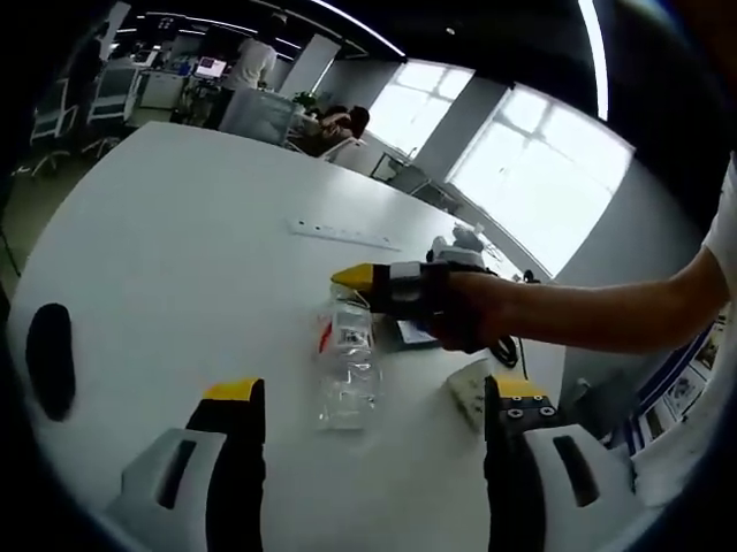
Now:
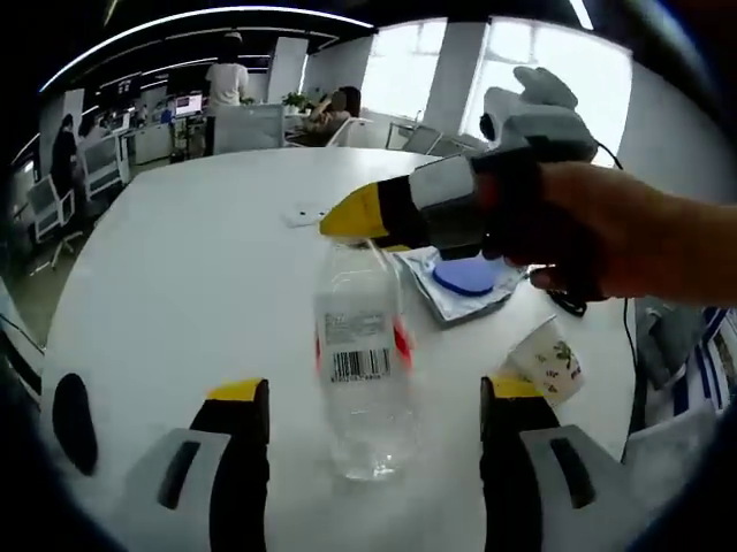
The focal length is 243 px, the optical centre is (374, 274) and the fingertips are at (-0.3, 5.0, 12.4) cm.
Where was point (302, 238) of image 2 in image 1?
[300, 247]
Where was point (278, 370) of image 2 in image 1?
[270, 357]
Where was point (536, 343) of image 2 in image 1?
[470, 373]
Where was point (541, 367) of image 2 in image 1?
[472, 392]
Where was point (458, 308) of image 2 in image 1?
[414, 336]
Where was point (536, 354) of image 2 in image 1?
[469, 381]
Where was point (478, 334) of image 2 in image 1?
[425, 359]
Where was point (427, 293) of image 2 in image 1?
[394, 320]
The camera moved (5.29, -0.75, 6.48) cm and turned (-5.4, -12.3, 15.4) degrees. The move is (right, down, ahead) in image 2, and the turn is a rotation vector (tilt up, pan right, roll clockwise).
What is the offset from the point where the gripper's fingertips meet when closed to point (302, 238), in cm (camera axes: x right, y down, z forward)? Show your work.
Same point in image 1: (300, 247)
Lens distortion: small
With the camera's turn undone = (300, 247) rotated by (5.4, 12.3, -15.4) degrees = (346, 239)
Parallax in x = 346 − 302 = 44 px
Pixels from centre = 346 − 374 = -28 px
Depth = (focal length × move right − pixels from centre × move ahead) ÷ parallax = (243 × 5.29 − (-28) × 6.48) ÷ 44 = (1285.47 − (-181.44)) ÷ 44 = 1466.91 ÷ 44 = 33.3 cm
Right of the camera ≈ -10.4 cm
Down from the camera ≈ -5.1 cm
From the fingertips = (right, down, depth) − fingertips = (-10.4, -5.1, 33.3) − (-0.3, 5.0, 12.4) = (-10.1, -10.1, 20.9) cm
Would the fingertips close on that exact spot? no
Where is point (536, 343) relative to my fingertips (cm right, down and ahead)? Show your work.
Same point in image 1: (470, 373)
Lens distortion: significant, but it mostly cancels in the depth
With the camera's turn undone = (470, 373) rotated by (5.4, 12.3, -15.4) degrees = (556, 319)
Parallax in y = 319 − 343 = -24 px
Pixels from centre = 319 − 274 = 45 px
Depth = (focal length × move down − pixels from centre × move ahead) ÷ parallax = (243 × (-0.75) − 45 × 6.48) ÷ (-24) = (-182.25 − 291.6) ÷ (-24) = -473.85 ÷ (-24) = 19.7 cm
Right of the camera ≈ 16.1 cm
Down from the camera ≈ 6.9 cm
From the fingertips = (right, down, depth) − fingertips = (16.1, 6.9, 19.7) − (-0.3, 5.0, 12.4) = (16.4, 1.9, 7.3) cm
Would the fingertips close on that exact spot? no
